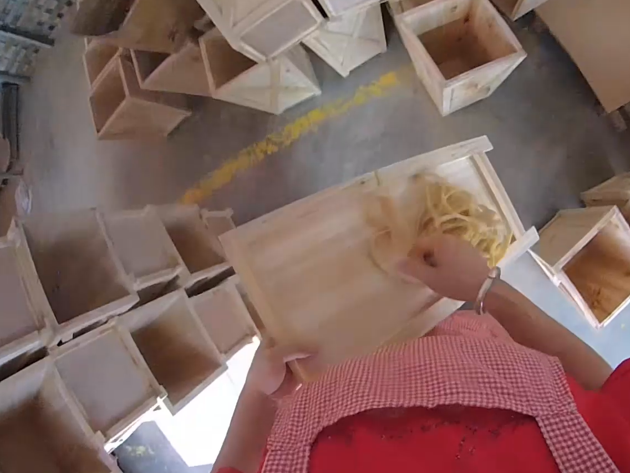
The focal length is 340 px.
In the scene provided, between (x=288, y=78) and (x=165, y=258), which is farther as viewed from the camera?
(x=288, y=78)

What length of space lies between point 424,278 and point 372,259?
7.4 centimetres

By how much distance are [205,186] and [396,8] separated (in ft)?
3.478

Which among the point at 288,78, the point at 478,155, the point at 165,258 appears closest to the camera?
the point at 478,155

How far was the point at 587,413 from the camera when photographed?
0.159 m

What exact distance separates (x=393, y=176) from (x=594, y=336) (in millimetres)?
1319

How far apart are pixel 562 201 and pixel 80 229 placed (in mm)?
1486

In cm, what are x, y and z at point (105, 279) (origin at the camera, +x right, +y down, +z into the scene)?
(-48.5, 7.9, 66.8)

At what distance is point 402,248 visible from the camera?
45.8 centimetres

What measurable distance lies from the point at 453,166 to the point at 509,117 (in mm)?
799

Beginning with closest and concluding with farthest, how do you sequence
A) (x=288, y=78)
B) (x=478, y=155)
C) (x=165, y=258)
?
(x=478, y=155) < (x=165, y=258) < (x=288, y=78)

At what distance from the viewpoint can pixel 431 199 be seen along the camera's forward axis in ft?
1.537

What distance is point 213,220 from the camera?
1151 mm

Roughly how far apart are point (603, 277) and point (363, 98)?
3.459ft

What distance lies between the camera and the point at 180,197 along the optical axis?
1.512m

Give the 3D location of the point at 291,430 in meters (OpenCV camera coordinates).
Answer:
(-0.023, 0.141, 0.224)

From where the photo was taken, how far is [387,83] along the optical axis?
118.5 centimetres

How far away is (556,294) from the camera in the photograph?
1.066 metres

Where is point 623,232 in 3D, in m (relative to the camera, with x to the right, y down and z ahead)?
(0.815, -0.041, 0.639)

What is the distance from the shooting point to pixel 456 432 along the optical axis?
178 millimetres

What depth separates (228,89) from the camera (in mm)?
977

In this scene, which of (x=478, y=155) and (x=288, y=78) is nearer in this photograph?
(x=478, y=155)
